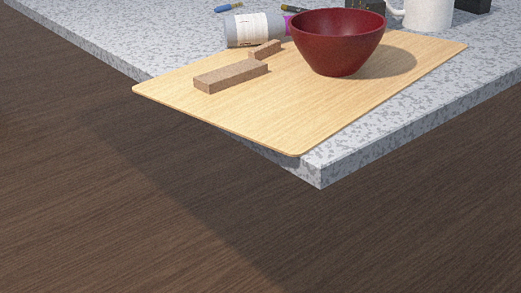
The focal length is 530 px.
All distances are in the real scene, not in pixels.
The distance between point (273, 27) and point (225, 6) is 22.7 centimetres.
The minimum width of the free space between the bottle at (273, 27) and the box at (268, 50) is 1.1 centimetres.
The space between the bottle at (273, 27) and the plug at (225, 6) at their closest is 16.8 centimetres.
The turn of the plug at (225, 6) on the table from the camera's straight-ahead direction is 50 degrees.
